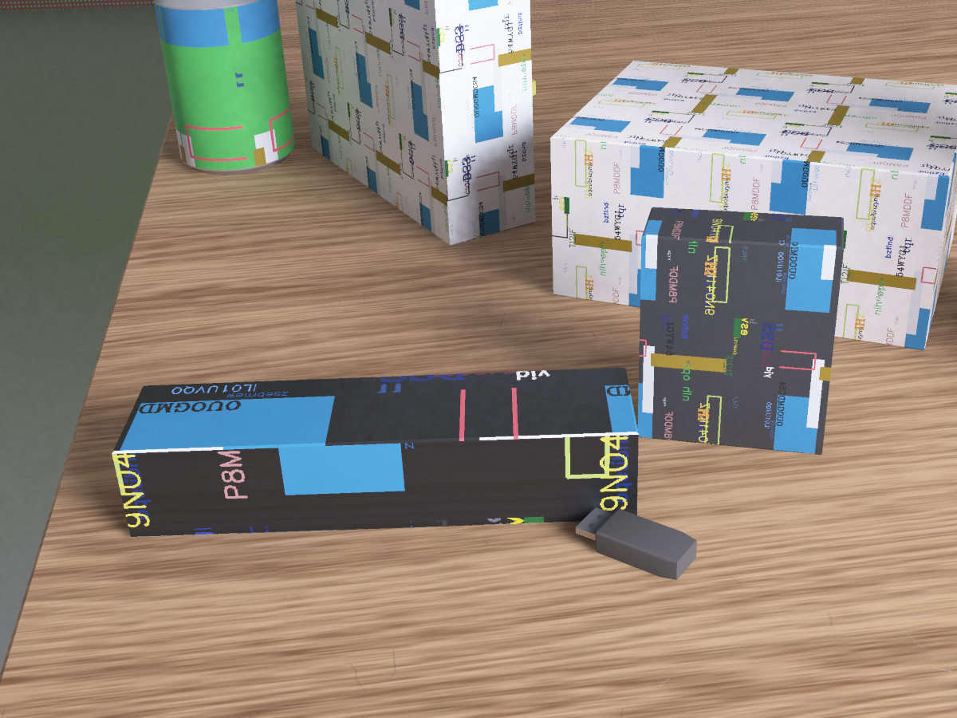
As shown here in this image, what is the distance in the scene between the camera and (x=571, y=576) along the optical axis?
438mm

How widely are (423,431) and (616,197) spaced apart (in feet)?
0.623

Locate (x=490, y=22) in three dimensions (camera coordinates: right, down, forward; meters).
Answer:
(0.006, -0.172, 0.640)

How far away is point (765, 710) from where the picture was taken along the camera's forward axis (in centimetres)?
37.9

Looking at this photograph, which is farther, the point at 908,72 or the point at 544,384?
the point at 908,72

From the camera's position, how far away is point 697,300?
1.559ft

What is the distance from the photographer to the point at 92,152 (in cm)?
284.9

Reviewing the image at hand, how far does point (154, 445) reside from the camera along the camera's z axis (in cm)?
45.2

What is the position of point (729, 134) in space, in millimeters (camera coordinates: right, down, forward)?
(115, -103, 578)

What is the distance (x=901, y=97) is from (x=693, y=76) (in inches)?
4.18

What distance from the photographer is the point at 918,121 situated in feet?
1.906

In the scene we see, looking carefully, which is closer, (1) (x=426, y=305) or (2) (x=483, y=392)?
(2) (x=483, y=392)

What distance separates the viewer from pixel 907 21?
1034 mm

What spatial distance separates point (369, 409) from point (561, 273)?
0.603ft

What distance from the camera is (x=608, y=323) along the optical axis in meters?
0.599

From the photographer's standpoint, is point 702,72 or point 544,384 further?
point 702,72

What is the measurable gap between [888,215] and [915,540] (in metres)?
0.158

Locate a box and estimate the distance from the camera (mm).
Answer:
[738,327], 476 mm
